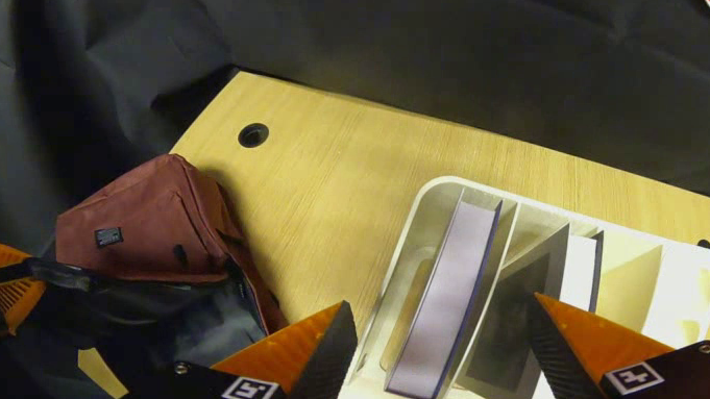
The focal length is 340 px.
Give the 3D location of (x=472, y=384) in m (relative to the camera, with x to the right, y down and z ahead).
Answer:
(0.092, 0.193, 0.247)

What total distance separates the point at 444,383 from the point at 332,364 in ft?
0.29

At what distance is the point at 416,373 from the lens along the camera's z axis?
6.71 inches

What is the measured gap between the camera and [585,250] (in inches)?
7.44

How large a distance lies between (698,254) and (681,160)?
226 mm

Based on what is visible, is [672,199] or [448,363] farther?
[672,199]

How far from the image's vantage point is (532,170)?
0.47 metres

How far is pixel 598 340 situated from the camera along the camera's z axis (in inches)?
3.43

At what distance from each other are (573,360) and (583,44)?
0.30 m

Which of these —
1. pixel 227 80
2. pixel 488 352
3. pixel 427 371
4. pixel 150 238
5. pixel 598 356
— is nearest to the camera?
pixel 598 356

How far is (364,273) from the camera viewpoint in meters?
0.42

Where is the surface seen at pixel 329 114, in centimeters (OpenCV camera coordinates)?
(-4.6, -16.1, 55.2)

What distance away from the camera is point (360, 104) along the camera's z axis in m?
0.56

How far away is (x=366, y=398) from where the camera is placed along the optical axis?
338mm

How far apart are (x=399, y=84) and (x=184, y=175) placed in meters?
0.32

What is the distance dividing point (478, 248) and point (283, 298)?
28.9 centimetres

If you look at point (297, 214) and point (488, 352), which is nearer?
point (488, 352)

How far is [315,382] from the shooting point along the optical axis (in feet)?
0.33

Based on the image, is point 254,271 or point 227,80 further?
point 227,80

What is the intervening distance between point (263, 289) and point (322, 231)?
0.12 m

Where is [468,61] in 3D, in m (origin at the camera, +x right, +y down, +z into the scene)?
(0.123, -0.175, 0.332)

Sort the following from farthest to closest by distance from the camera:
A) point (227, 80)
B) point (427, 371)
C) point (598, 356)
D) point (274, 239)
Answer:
1. point (227, 80)
2. point (274, 239)
3. point (427, 371)
4. point (598, 356)

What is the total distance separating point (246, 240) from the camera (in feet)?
1.48
